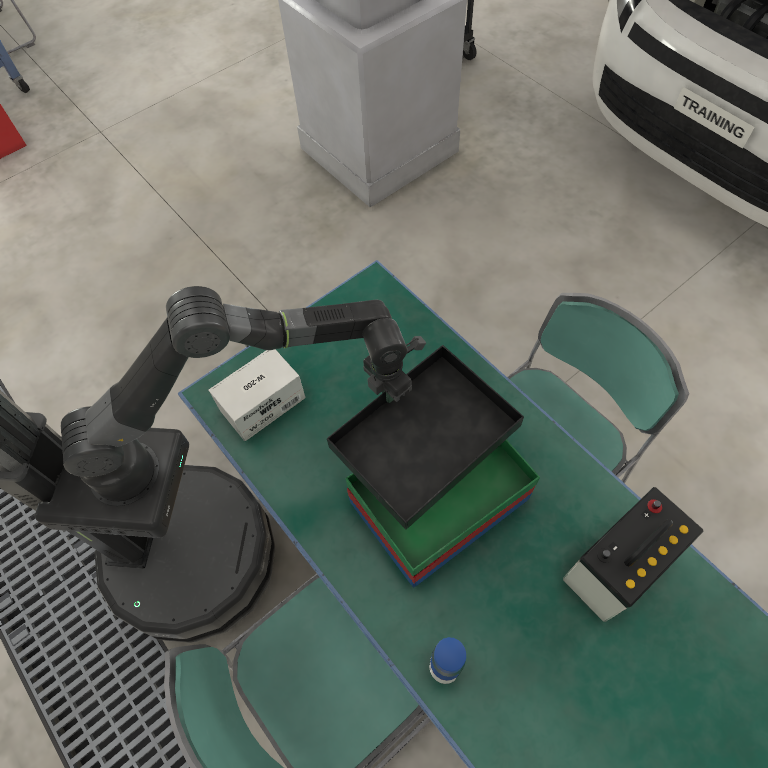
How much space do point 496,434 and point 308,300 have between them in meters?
1.597

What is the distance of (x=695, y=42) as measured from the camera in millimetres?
2504

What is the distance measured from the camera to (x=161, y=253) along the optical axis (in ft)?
9.917

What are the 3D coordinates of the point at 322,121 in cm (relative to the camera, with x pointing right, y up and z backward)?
(-28.9, 123.2, -299.9)

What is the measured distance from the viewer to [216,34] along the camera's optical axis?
387.8 cm

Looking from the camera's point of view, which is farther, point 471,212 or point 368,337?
point 471,212

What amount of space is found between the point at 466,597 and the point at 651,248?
6.946 feet

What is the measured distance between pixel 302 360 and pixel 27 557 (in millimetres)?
1502

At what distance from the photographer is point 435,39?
2.655 metres

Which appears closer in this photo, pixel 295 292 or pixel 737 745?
pixel 737 745

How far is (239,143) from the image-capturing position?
11.110ft

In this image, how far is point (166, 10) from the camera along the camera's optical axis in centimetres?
402.3

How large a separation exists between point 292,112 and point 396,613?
9.550 ft

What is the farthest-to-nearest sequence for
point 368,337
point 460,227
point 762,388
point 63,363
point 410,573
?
point 460,227 → point 63,363 → point 762,388 → point 410,573 → point 368,337

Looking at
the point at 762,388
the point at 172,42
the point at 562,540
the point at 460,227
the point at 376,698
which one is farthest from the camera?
the point at 172,42

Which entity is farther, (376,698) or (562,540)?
(376,698)

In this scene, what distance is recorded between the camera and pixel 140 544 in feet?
6.614

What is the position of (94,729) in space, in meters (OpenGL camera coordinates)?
(-0.923, -1.102, -2.038)

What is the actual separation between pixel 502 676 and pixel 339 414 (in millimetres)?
744

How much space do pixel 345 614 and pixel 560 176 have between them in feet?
7.907

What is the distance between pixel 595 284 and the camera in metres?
2.847

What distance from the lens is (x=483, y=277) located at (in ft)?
9.474

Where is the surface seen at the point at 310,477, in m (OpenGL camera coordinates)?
(-0.187, -0.238, -1.627)
